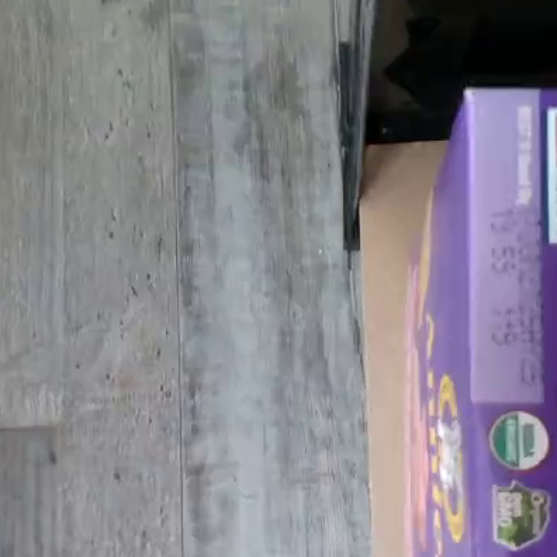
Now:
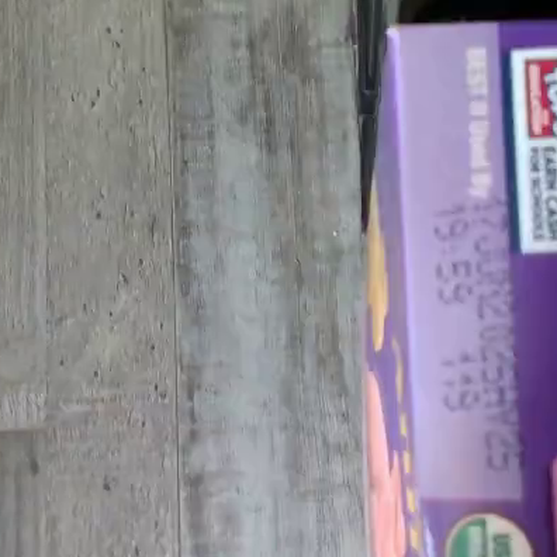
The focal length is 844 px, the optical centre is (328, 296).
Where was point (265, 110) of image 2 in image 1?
[259, 143]
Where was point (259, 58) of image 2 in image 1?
[254, 97]
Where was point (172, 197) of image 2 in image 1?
[176, 219]
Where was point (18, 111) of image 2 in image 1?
[40, 143]
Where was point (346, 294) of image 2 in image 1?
[331, 305]
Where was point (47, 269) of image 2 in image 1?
[64, 282]
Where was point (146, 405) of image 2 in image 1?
[153, 404]
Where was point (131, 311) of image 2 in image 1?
[140, 320]
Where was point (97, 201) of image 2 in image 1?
[110, 223]
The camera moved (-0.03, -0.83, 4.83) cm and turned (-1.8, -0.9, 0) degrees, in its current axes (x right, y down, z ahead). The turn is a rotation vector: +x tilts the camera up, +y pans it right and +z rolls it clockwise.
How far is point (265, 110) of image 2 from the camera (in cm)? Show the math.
Same point in image 1: (259, 143)
Lens distortion: small
With the camera's turn undone = (259, 143) rotated by (1.8, 0.9, 0) degrees = (272, 116)
Shift in x = 272 - 265 = 7 px, too small to triangulate
Depth ≈ 38.7 cm
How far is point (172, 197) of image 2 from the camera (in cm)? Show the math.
Same point in image 1: (176, 219)
Lens distortion: small
With the camera's turn undone = (176, 219) rotated by (1.8, 0.9, 0) degrees = (189, 192)
Shift in x = 189 - 172 = 17 px
Pixels from centre = 189 - 328 = -139 px
Depth = (focal length * move right - pixels from centre * move ahead) / shift = (844 * (-0.03) - (-139) * 4.83) / 17 = (-25.32 - (-671.37)) / 17 = 646.05 / 17 = 38.0 cm
